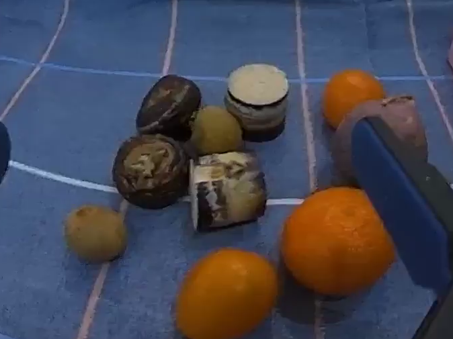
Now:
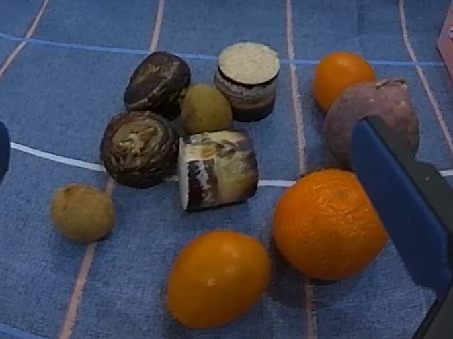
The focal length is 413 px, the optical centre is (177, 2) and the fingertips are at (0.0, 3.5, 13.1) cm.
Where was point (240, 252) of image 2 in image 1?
[248, 269]
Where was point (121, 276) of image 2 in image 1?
[133, 295]
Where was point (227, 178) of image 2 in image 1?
[236, 198]
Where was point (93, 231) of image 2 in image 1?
[105, 251]
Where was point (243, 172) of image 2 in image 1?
[252, 192]
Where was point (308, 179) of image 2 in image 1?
[317, 197]
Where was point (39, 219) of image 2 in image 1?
[54, 240]
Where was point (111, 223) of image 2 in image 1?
[123, 243]
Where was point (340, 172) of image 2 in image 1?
[349, 189]
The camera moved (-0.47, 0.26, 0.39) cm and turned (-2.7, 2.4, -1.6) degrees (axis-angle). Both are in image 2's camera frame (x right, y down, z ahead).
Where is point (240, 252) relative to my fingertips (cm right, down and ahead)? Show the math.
Same point in image 1: (248, 269)
Lens distortion: large, but it mostly cancels out here
With the camera's turn undone = (248, 269) rotated by (2.7, -2.4, 1.6) degrees = (222, 242)
Parallax in x = 222 − 240 = -18 px
Pixels from centre = 222 − 177 = 45 px
Depth = (focal length × move right − pixels from centre × move ahead) / parallax = (413 × (-0.47) − 45 × 0.39) / (-18) = (-194.11 − 17.55) / (-18) = -211.66 / (-18) = 11.8 cm
Right of the camera ≈ 2.1 cm
Down from the camera ≈ 8.3 cm
Offset = (right, down, depth) − fingertips = (2.1, 8.3, 11.8) − (0.0, 3.5, 13.1) = (2.1, 4.8, -1.3) cm
Would closing now pinch that exact spot? no
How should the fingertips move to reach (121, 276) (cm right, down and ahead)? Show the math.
Same point in image 1: (133, 295)
Lens distortion: large, but it mostly cancels out here
With the camera's turn undone = (133, 295) rotated by (2.7, -2.4, 1.6) degrees = (109, 267)
Parallax in x = 109 − 121 = -12 px
Pixels from centre = 109 − 177 = -68 px
Depth = (focal length × move right − pixels from centre × move ahead) / parallax = (413 × (-0.47) − (-68) × 0.39) / (-12) = (-194.11 − (-26.52)) / (-12) = -167.59 / (-12) = 14.0 cm
Right of the camera ≈ -2.2 cm
Down from the camera ≈ 11.1 cm
Offset = (right, down, depth) − fingertips = (-2.2, 11.1, 14.0) − (0.0, 3.5, 13.1) = (-2.2, 7.6, 0.9) cm
Would closing now pinch that exact spot? no
